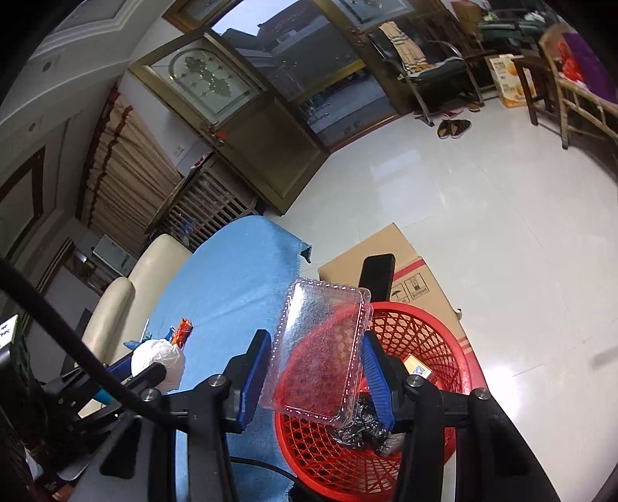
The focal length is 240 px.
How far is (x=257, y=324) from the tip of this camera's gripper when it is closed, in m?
0.214

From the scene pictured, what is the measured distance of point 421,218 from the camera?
3.653 feet

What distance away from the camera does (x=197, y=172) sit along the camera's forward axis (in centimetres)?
198.7

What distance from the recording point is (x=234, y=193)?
2.206 meters

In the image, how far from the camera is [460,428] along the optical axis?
0.188ft

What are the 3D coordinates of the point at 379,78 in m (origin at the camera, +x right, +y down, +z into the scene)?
(0.676, -1.949, 1.735)

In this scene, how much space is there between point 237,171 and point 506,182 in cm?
200.2

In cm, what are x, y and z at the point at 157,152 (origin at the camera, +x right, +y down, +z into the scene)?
(-204.9, -157.7, 234.4)

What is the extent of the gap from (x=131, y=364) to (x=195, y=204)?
2569mm

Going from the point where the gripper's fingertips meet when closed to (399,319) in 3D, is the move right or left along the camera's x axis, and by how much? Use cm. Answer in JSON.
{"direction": "right", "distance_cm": 10.4}

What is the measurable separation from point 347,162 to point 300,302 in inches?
89.42

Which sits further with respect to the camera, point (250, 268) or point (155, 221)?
point (155, 221)

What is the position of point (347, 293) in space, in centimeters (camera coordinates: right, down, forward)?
(1.8, 1.1, 11.9)

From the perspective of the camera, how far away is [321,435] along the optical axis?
28.0 cm

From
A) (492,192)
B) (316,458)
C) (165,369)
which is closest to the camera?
(165,369)

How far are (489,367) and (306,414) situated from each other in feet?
2.509

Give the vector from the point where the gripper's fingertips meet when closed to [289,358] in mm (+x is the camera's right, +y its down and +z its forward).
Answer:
(-12, 6, -20)

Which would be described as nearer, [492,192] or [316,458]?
[316,458]

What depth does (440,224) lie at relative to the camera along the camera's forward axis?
1014 mm

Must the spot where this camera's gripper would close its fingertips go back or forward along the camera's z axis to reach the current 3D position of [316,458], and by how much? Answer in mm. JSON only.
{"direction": "forward", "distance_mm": 107}

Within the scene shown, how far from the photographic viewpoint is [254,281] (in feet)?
1.313

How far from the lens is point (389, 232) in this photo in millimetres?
537

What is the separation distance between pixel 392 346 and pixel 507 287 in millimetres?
682

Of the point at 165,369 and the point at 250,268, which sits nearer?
the point at 165,369

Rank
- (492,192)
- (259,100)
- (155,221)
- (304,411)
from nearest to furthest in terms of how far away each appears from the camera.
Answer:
(304,411)
(492,192)
(259,100)
(155,221)

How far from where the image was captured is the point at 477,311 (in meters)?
0.685

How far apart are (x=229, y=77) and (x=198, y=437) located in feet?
8.491
